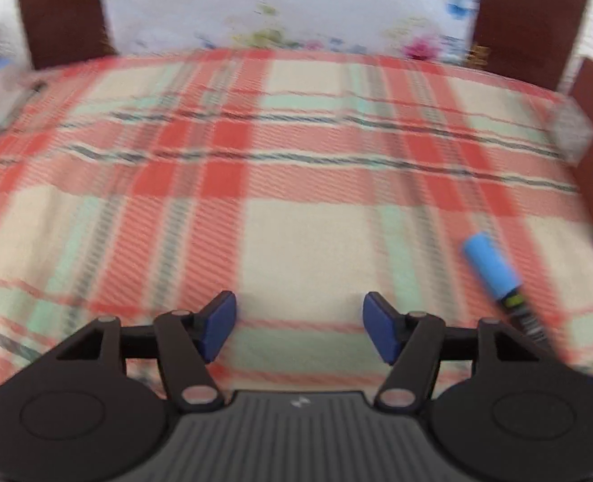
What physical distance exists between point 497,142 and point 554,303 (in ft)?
0.527

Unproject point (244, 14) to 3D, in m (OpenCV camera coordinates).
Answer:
(-0.062, -0.263, 0.324)

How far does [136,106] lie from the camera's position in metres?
0.257

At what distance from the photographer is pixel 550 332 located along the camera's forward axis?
149 millimetres

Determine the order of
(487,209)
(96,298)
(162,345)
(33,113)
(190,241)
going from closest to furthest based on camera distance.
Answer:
(162,345) → (96,298) → (190,241) → (487,209) → (33,113)

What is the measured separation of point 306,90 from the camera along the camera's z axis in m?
0.276

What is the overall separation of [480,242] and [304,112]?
16.6 cm

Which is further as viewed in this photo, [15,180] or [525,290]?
[15,180]

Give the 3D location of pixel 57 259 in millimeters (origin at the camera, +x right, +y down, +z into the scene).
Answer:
(-143, 13, 165)

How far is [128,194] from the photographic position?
19.8 centimetres

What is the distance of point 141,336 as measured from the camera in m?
0.087

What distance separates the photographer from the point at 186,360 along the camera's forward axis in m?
0.074

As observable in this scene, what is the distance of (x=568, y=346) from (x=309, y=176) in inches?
7.84

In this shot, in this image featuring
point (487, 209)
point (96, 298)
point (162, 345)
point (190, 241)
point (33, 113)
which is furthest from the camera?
point (33, 113)

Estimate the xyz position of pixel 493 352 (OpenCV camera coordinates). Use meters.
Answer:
(0.048, 0.028, 0.068)

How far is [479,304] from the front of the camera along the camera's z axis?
0.530ft

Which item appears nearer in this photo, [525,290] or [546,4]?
[525,290]

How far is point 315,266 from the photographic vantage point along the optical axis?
0.173m

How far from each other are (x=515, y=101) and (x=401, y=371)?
388 millimetres

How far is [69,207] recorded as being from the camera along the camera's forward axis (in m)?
0.187

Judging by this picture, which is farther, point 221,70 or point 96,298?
point 221,70

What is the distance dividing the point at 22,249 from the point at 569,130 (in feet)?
1.557

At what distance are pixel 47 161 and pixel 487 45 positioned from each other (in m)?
0.513
